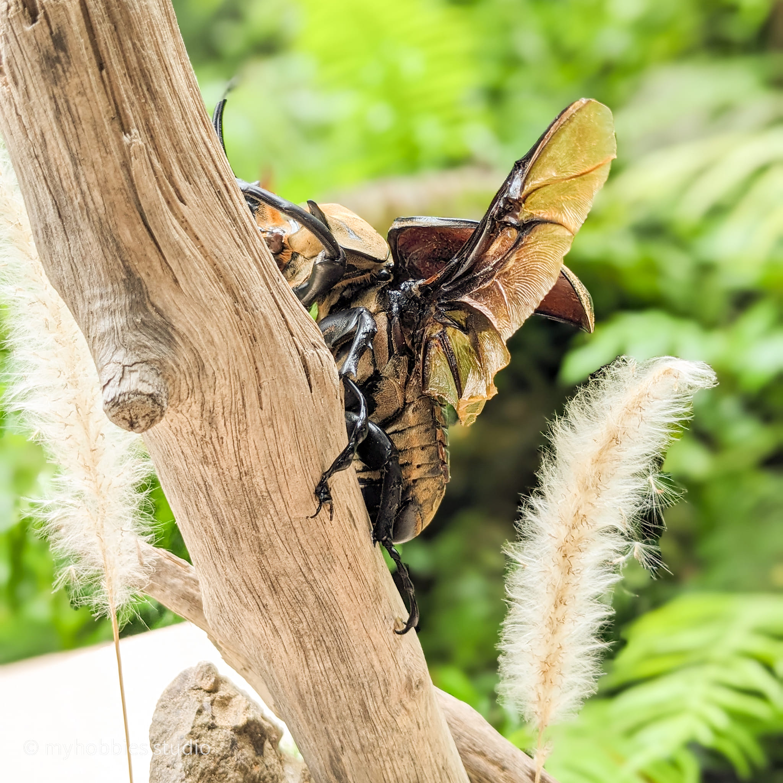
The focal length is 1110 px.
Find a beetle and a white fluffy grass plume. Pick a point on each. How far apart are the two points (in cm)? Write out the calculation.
Beetle: at (436, 310), depth ~ 23.2 cm
White fluffy grass plume: at (586, 529), depth ~ 22.8 cm
Gap across the image ~ 5.5 cm
Depth gap = 23.2 - 22.8 = 0.4 cm
Straight-line distance = sqrt(gap across the image**2 + depth gap**2) = sqrt(5.5**2 + 0.4**2) = 5.5 cm
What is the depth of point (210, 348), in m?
0.194
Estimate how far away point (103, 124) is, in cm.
18.3
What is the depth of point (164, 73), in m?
0.186
